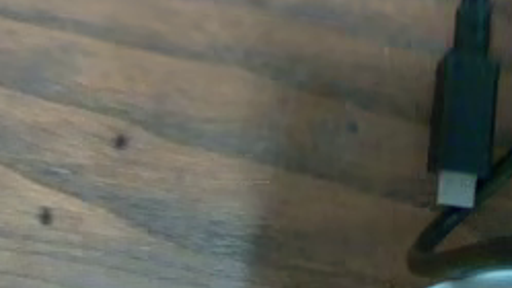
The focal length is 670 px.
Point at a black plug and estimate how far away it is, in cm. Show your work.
Position in the image: (461, 128)
Edge pixels: (455, 207), (473, 2)
Span in pixels = sqrt((473 - 455)^2 + (207 - 2)^2) = 206 px
Real span ≈ 3.9 cm
Distance = focal length * real span / span in pixels = 670 * 3.9 / 206 = 12.7 cm
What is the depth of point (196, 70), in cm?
13.3
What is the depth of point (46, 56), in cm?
13.7
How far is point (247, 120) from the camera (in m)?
0.13
